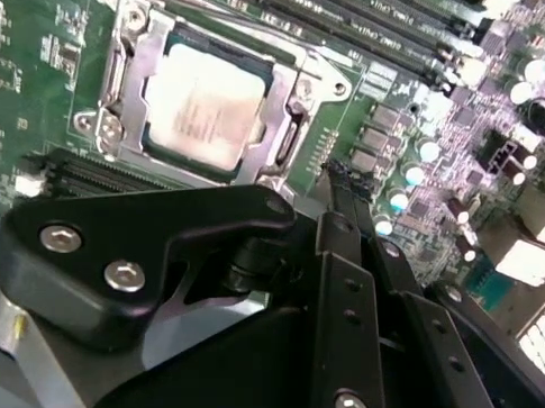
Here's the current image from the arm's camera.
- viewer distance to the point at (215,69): 18 centimeters
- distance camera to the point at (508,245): 18 centimeters
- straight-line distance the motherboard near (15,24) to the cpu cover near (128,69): 5 centimeters
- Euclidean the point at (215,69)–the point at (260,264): 10 centimeters
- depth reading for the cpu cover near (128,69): 18 centimeters
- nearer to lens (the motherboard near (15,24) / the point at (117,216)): the point at (117,216)
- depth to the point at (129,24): 17 centimeters
